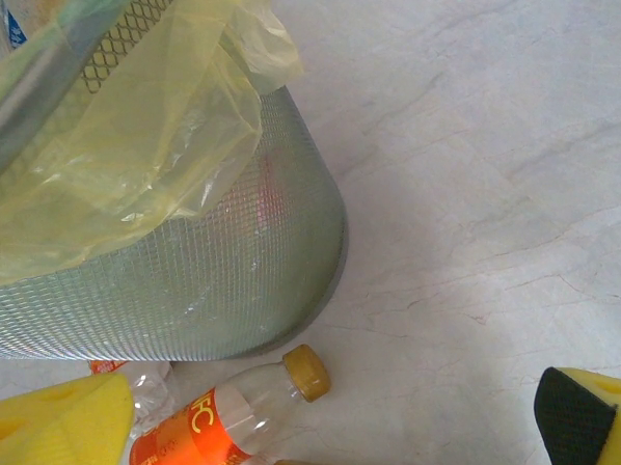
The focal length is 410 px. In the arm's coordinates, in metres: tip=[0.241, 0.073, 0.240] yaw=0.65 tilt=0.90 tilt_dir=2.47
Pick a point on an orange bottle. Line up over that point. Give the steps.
Orange bottle: at (207, 430)
Going straight down, the gripper lands at: (429, 403)
Gap right in the picture ≈ -0.147 m
Gap up in the picture ≈ -0.015 m
Picture right, in the arm's axes = (cos(yaw), sin(yaw)) = (cos(0.65), sin(0.65)) = (0.796, 0.605)
Picture up, in the arm's axes = (-sin(yaw), cos(yaw)) = (-0.605, 0.796)
Move = gap right * picture right + gap up * picture up = -0.147 * (0.796, 0.605) + (-0.015) * (-0.605, 0.796) = (-0.108, -0.101) m
New position = tip + move = (0.241, 0.073) + (-0.108, -0.101) = (0.133, -0.028) m
Length of the move = sqrt((-0.108)^2 + (-0.101)^2) = 0.148 m
Lined up to begin with (within 0.02 m)? 0.148 >= 0.02, so no
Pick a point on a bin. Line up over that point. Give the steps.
Bin: at (178, 247)
Going straight down, the gripper lands at: (429, 403)
Gap right in the picture ≈ -0.077 m
Gap up in the picture ≈ 0.059 m
Picture right, in the arm's axes = (cos(yaw), sin(yaw)) = (cos(0.65), sin(0.65)) = (0.796, 0.605)
Picture up, in the arm's axes = (-sin(yaw), cos(yaw)) = (-0.605, 0.796)
Move = gap right * picture right + gap up * picture up = -0.077 * (0.796, 0.605) + 0.059 * (-0.605, 0.796) = (-0.097, 0.000) m
New position = tip + move = (0.241, 0.073) + (-0.097, 0.000) = (0.144, 0.073) m
Length of the move = sqrt((-0.097)^2 + 0.000^2) = 0.097 m
Lined up to begin with (within 0.02 m)? 0.097 >= 0.02, so no
